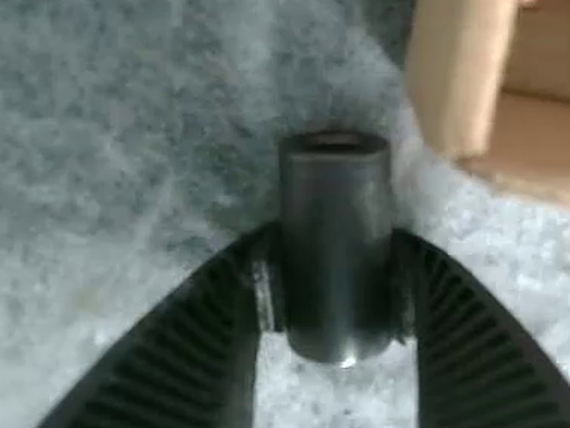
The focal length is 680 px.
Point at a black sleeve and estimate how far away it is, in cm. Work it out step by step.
Pixel: (338, 211)
Opposite edges: (311, 133), (343, 366)
Size in pixels = sqrt((343 - 311)**2 + (366 - 133)**2) = 235 px
Physical size ~ 3.5 cm
Distance from the camera = focal length * physical size / size in pixels = 680 * 3.5 / 235 = 10.1 cm
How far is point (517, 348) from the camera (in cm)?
9.0
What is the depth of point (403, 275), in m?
0.101
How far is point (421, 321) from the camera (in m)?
0.097
